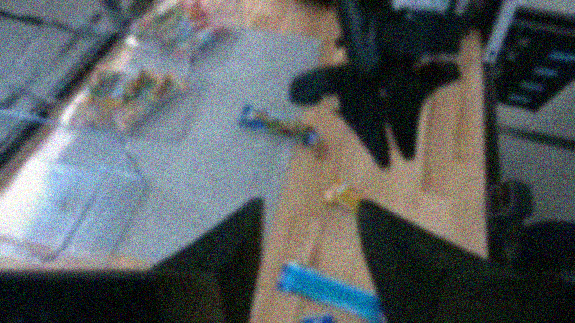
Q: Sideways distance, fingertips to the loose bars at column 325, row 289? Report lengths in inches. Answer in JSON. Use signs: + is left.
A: {"left_in": -1.3}
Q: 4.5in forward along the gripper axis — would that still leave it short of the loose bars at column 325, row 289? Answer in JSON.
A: {"value": true}
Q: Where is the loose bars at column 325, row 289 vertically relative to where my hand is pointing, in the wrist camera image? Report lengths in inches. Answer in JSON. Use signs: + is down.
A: {"down_in": 8.3}
